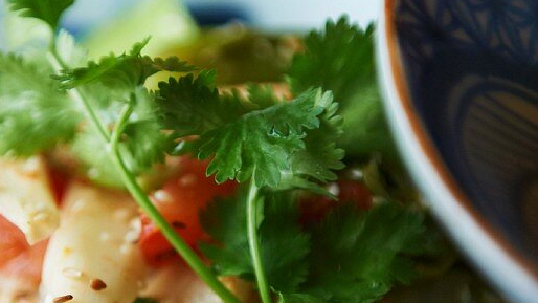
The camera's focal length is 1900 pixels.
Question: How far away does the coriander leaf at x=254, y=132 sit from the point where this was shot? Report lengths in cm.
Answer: That's 35.4 cm.

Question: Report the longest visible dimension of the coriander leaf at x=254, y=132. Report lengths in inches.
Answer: Roughly 1.4 in.

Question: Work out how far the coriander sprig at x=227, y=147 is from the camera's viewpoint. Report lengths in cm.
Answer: The camera is 35.4 cm from the coriander sprig at x=227, y=147.

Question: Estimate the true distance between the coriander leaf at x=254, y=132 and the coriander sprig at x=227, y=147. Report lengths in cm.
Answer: 0.6 cm

